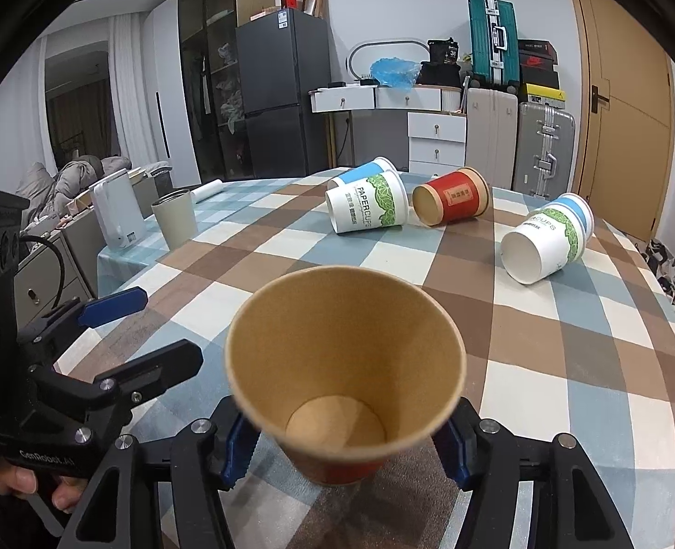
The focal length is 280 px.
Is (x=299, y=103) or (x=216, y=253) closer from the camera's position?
(x=216, y=253)

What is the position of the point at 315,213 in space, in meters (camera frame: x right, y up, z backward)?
(-0.032, 0.090, -0.409)

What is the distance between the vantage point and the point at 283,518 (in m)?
0.10

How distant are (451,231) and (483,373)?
0.21 meters

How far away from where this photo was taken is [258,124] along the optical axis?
1.86 metres

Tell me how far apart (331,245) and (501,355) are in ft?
0.70

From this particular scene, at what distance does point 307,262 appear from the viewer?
0.958 ft

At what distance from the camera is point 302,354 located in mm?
125

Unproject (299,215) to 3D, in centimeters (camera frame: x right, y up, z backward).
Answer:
(-5.5, 8.8, -40.9)

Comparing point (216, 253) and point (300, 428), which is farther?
point (216, 253)

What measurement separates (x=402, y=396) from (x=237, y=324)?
0.08 metres

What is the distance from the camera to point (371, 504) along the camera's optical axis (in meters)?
0.10

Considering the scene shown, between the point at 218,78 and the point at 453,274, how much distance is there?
2.61 metres

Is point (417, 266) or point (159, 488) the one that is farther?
point (417, 266)

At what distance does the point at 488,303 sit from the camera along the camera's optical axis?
8.49 inches

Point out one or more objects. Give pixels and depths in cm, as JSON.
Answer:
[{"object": "desk", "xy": [562, 352], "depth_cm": 16.0}, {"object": "red cup", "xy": [346, 379], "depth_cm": 13.9}]

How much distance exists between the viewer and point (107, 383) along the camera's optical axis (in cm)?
7.6

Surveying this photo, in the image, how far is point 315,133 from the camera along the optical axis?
6.190ft
